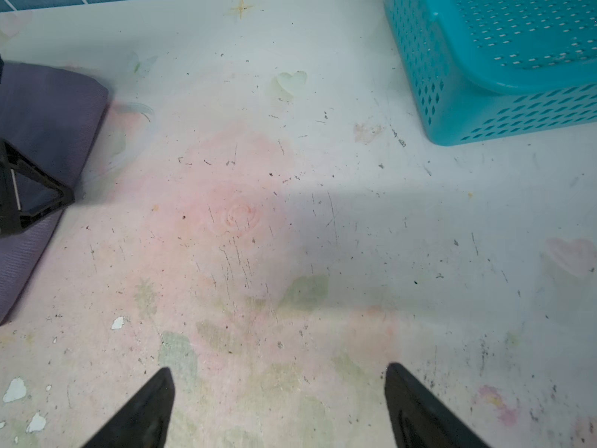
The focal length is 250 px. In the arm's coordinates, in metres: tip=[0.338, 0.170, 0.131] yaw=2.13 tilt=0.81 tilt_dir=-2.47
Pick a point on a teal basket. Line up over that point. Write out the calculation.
Teal basket: at (533, 56)
Spot straight below the gripper: (291, 348)
Gap right in the picture ≈ 0.255 m
Gap up in the picture ≈ 0.262 m
Picture right, in the arm's axes = (cos(yaw), sin(yaw)) = (cos(2.13), sin(2.13)) = (-0.531, 0.848)
Picture up, in the arm's axes = (-sin(yaw), cos(yaw)) = (-0.848, -0.531)
Move = gap right · picture right + gap up · picture up = 0.255 · (-0.531, 0.848) + 0.262 · (-0.848, -0.531) = (-0.358, 0.077) m
Target = tip + move = (0.338, 0.170) + (-0.358, 0.077) = (-0.020, 0.247) m
Distance to move = √((-0.358)² + 0.077²) = 0.366 m
Lined up before moving (within 0.02 m)? 0.366 ≥ 0.02, so no
